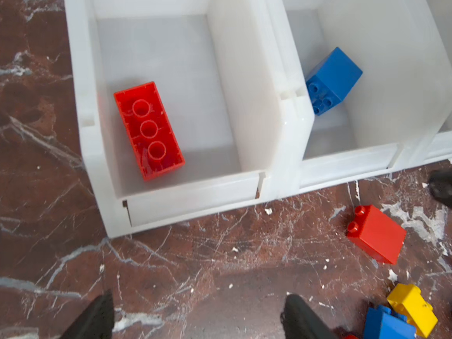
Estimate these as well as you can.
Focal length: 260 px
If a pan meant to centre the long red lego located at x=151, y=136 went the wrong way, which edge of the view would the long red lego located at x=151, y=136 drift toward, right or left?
Left
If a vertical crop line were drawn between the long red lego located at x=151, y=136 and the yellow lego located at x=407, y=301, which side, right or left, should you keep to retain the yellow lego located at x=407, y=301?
Right
